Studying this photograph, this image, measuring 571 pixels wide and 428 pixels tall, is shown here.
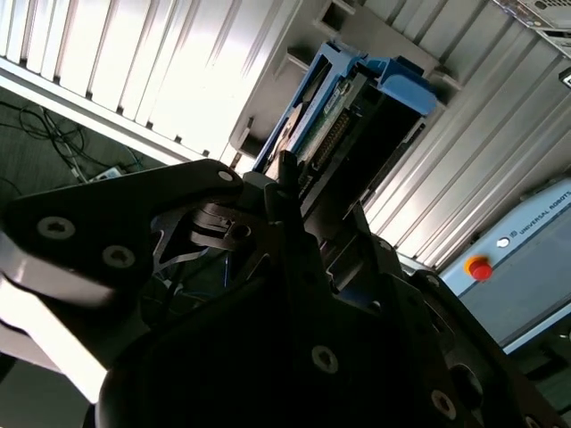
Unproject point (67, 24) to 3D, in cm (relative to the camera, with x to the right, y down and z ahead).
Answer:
(-24.9, -21.5, 40.0)

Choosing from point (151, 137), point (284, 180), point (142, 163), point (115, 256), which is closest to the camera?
point (115, 256)

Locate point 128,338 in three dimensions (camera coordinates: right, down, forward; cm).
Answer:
(-3.0, 2.4, 6.7)

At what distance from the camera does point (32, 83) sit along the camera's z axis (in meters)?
0.436

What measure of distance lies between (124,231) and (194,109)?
0.405m

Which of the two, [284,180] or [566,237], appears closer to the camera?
[284,180]

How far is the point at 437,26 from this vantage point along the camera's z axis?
1.312 ft

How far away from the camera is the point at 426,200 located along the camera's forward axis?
0.512 m

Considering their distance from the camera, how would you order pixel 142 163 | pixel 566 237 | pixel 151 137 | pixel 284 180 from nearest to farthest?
pixel 284 180, pixel 151 137, pixel 566 237, pixel 142 163

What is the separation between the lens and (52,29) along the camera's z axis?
1.321 feet

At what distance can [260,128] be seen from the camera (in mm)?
454

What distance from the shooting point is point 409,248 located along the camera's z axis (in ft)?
1.815

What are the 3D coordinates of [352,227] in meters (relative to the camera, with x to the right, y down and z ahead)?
(0.026, 0.006, 0.132)

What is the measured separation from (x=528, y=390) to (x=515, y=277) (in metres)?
0.542

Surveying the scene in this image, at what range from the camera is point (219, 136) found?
46.7 centimetres

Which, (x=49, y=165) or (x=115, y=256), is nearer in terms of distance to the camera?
(x=115, y=256)

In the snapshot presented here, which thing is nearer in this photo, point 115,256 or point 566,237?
point 115,256

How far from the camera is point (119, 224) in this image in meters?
0.077

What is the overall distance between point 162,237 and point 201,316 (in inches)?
1.22

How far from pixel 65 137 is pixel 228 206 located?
4.907 feet

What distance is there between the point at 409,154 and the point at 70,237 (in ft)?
1.536

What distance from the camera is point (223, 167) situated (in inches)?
4.52

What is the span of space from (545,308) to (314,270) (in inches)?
26.07
